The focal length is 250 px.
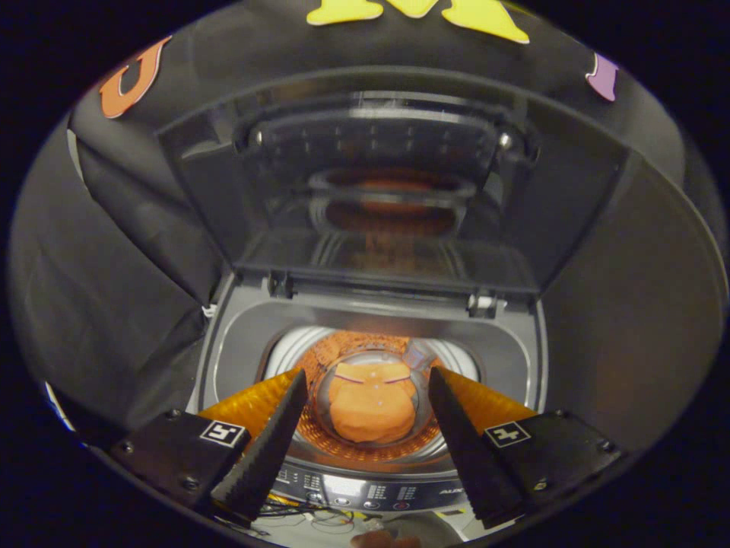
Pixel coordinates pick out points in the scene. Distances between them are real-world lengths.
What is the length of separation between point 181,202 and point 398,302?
0.713 metres

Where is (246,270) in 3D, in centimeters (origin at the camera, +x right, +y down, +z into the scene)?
(-13.4, -0.5, 25.5)

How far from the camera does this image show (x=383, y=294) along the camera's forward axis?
241mm

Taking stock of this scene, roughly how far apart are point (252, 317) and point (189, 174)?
18.8 centimetres

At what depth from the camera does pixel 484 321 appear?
0.217 metres

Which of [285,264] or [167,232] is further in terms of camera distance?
[167,232]

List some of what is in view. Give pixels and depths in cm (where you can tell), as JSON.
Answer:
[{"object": "top-loading washing machine", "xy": [236, 336], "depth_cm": 24.8}, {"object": "glass lid", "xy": [373, 190]}]

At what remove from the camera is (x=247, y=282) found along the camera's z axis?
10.14 inches

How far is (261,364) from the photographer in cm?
28.0

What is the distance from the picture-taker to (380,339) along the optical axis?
0.928ft

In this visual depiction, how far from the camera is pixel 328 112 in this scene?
11.0cm

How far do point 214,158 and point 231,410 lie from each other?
18.8cm

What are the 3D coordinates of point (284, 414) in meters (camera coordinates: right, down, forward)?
(-0.040, 0.078, 0.096)

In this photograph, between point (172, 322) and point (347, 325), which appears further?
point (172, 322)

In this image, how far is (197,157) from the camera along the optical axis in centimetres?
13.7

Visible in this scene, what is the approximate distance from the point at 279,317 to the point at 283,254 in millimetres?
95

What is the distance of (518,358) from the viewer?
0.201 m

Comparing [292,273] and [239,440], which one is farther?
[292,273]
